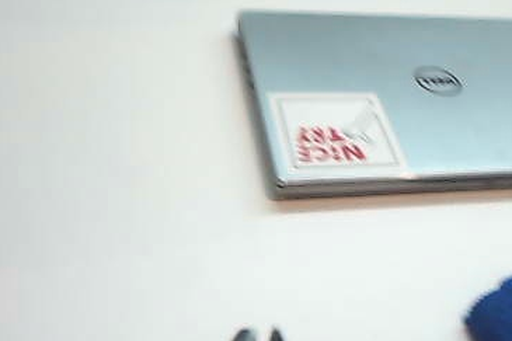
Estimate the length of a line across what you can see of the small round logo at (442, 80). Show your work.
True size ≈ 4.1 cm
Opposite edges: (415, 80), (459, 80)
Size in the image = 459 − 415 = 44 px
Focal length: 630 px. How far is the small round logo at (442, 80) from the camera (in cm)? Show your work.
Depth = focal length × true size ÷ size in the image = 630 × 4.1 ÷ 44 = 58.7 cm
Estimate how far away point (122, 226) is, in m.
0.395
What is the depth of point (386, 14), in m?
0.646
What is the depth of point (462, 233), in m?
0.440
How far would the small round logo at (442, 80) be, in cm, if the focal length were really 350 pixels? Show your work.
Depth = focal length × true size ÷ size in the image = 350 × 4.1 ÷ 44 = 32.6 cm
